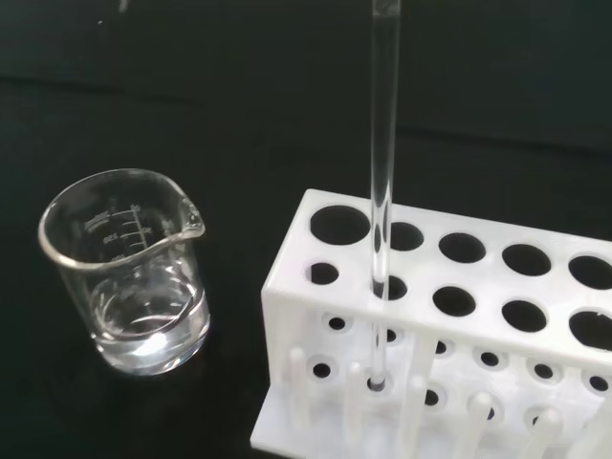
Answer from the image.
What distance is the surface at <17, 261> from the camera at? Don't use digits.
Thirty-nine centimetres.
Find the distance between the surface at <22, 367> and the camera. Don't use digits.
Thirty-three centimetres.
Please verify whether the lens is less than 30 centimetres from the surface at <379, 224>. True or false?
True.
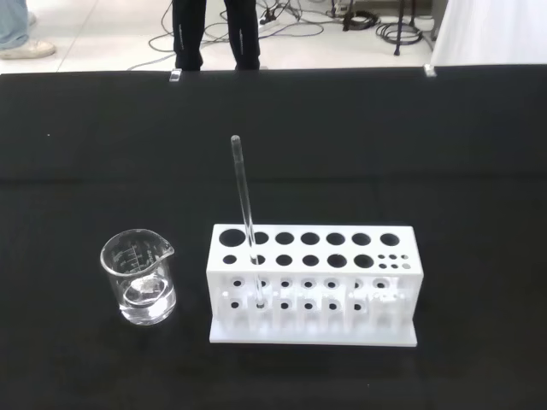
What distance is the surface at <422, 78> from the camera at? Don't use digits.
One hundred one centimetres.
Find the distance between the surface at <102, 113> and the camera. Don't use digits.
Ninety-four centimetres.
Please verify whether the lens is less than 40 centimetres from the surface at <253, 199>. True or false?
False.
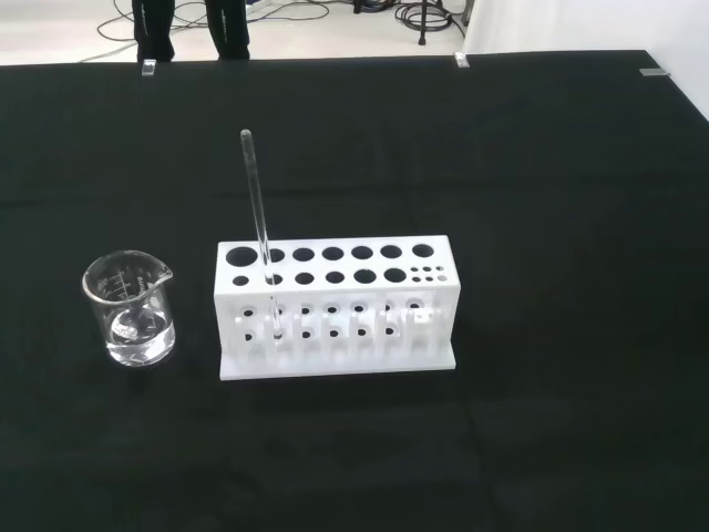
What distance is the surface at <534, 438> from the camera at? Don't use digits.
Sixty-two centimetres.
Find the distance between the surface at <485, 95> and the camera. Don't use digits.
One hundred five centimetres.
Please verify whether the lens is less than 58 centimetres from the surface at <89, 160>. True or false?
False.
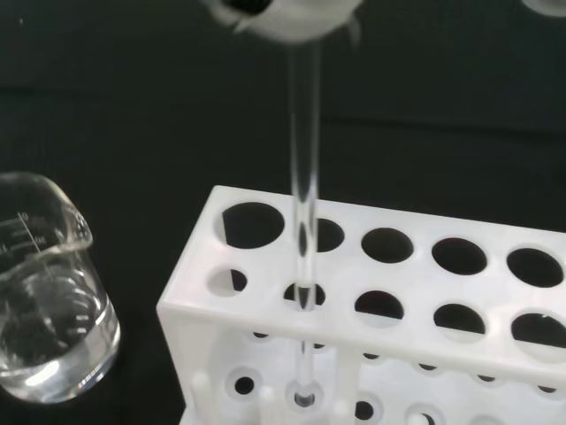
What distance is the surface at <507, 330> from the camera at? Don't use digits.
Nineteen centimetres.
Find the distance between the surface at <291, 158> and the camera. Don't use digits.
Forty centimetres.
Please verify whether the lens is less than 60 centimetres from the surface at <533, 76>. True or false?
True.
